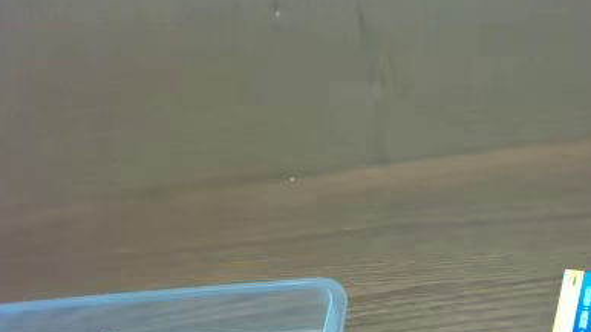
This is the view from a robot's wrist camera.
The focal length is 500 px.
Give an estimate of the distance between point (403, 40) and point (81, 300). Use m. 0.427m.
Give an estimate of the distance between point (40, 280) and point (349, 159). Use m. 0.384m.
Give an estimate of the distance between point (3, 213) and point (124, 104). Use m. 0.306m.
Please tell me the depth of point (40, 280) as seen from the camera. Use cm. 58.7cm.
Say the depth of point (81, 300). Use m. 0.324m.
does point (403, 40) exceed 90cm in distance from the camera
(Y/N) N.
